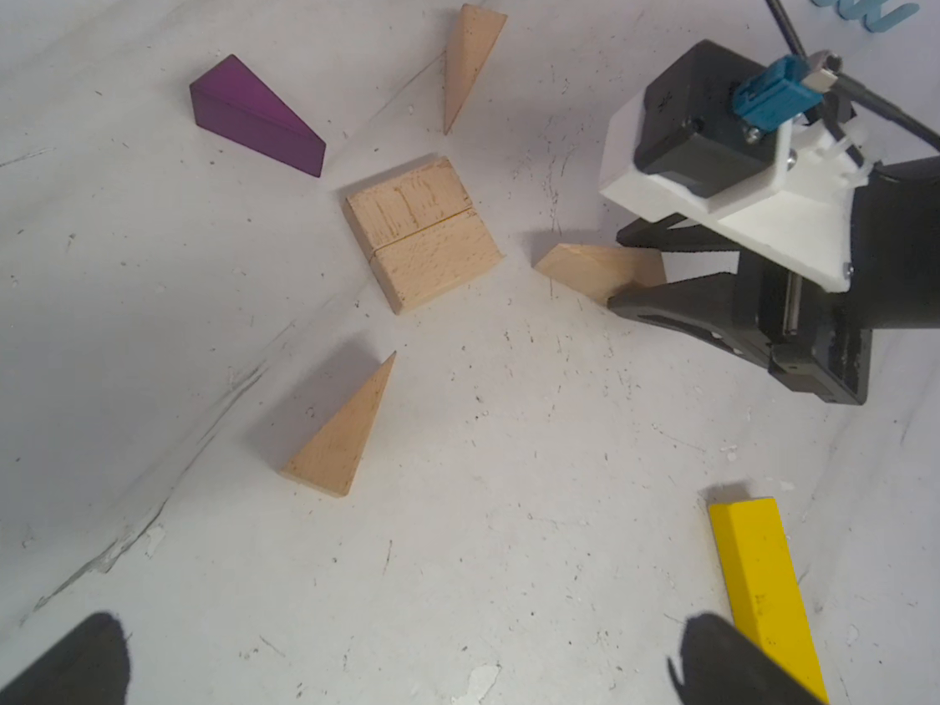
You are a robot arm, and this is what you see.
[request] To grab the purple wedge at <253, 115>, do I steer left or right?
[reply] left
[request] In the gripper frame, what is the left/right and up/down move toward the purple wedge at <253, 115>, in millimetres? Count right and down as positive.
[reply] -70, -54
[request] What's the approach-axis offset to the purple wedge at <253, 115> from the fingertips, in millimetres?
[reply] 200
